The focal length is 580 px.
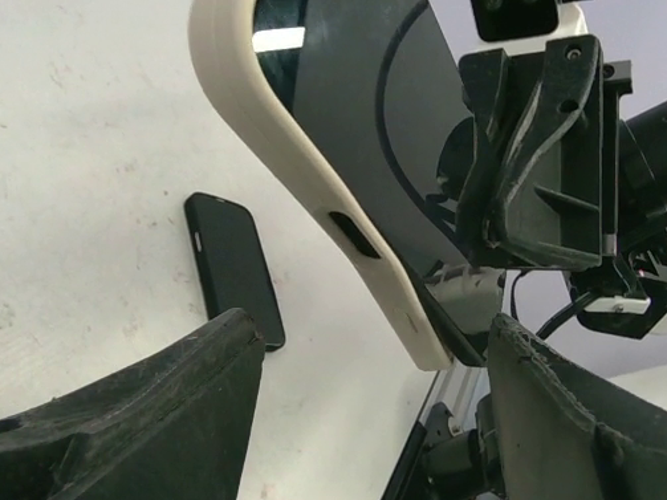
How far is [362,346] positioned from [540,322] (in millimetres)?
326

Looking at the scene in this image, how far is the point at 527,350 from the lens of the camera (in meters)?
0.107

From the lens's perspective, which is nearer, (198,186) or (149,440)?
(149,440)

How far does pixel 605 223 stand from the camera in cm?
23.7

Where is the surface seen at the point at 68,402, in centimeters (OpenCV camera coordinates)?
(-4.0, 2.3, 9.0)

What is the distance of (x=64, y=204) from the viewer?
433 millimetres

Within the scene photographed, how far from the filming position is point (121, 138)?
51.3 cm

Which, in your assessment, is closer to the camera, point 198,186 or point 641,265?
point 641,265

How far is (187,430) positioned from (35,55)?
18.97 inches

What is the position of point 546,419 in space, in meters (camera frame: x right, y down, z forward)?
(0.033, 0.026, 0.085)

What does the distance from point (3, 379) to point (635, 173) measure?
371 millimetres

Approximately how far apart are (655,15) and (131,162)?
0.608 metres

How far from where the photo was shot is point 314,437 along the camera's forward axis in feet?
1.640

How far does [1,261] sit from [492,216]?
1.064 ft

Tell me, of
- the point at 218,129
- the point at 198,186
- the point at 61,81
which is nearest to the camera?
the point at 61,81

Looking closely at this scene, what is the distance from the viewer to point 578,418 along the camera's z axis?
2.99 inches

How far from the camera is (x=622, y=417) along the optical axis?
7.5 cm

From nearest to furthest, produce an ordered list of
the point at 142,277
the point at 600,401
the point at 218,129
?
the point at 600,401 < the point at 142,277 < the point at 218,129

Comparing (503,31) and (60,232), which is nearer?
(503,31)

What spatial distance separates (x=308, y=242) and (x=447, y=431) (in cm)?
27.3

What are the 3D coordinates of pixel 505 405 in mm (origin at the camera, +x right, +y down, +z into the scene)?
(36, 32, 115)

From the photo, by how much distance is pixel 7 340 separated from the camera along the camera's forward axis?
353 mm

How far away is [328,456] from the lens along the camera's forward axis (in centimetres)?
49.8
